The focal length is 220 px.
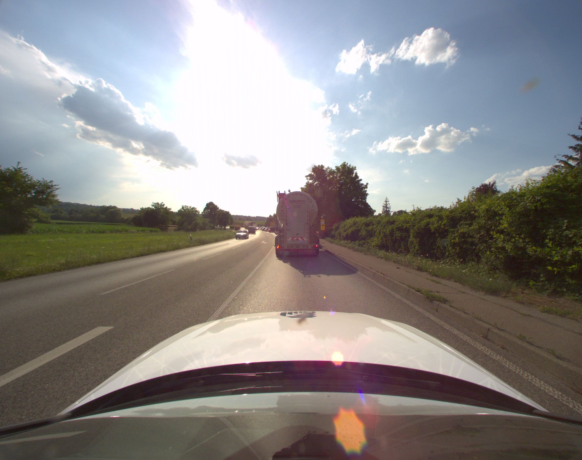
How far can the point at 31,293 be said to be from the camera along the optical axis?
5233 millimetres

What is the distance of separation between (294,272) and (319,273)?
3.10 ft

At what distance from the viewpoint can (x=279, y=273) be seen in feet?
25.1

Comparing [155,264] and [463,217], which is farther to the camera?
[155,264]

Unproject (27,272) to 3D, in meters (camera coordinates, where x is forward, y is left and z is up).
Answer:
(7.37, 9.07, -1.45)

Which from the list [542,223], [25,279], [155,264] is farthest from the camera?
[155,264]

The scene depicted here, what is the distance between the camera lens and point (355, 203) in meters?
32.1

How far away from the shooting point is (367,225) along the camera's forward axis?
16.9 metres

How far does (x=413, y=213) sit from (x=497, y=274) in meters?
6.49

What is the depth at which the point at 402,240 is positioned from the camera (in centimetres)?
1085

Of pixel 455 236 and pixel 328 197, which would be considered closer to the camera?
pixel 455 236

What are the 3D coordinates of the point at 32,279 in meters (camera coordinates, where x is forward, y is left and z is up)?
(6.90, 8.31, -1.57)

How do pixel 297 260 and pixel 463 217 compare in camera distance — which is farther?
pixel 297 260

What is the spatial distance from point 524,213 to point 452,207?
3.78 meters

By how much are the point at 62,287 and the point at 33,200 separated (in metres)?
37.5

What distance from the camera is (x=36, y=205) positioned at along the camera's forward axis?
3014 centimetres

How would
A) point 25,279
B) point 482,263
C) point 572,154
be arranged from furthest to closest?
point 572,154, point 25,279, point 482,263

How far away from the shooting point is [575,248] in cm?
401

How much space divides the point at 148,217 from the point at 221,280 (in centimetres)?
7963

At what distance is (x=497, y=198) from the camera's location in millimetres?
6119

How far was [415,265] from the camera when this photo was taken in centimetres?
743

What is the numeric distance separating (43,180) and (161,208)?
48.1 m

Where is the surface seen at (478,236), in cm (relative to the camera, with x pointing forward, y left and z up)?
(622, -524, -21)
